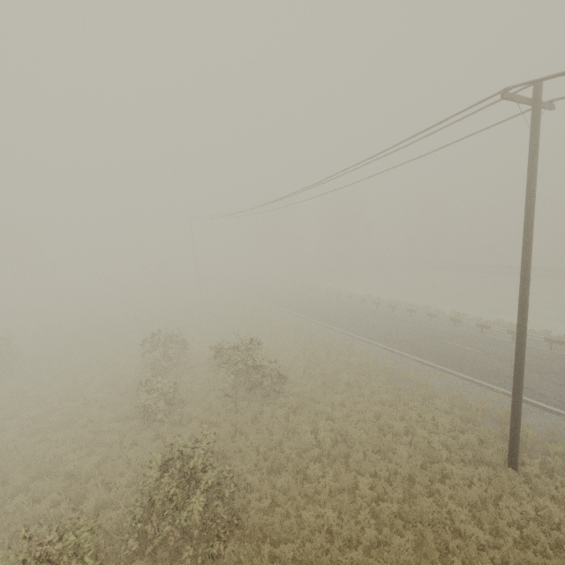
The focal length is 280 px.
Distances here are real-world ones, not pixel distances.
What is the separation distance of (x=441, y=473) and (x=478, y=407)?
461 centimetres

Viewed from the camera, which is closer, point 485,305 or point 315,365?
point 315,365

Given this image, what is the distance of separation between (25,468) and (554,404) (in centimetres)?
2318

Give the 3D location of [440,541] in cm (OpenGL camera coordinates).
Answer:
(443, -724, -789)

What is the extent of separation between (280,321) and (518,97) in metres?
23.3

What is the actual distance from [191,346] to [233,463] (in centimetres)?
1430

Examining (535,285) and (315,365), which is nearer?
(315,365)

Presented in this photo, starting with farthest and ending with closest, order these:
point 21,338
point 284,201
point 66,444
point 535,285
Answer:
point 284,201
point 535,285
point 21,338
point 66,444

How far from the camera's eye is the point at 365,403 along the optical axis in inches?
555

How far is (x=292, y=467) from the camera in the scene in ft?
33.8

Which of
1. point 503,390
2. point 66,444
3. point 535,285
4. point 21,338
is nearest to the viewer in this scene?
point 66,444

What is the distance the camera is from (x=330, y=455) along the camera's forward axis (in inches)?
431

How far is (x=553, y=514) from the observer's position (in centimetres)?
817

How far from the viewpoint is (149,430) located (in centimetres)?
1318

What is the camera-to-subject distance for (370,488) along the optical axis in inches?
386

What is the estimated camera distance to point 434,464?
9.77 metres

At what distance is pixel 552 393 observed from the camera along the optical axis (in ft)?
45.0

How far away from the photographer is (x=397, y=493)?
909 centimetres

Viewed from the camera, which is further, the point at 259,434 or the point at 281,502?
the point at 259,434
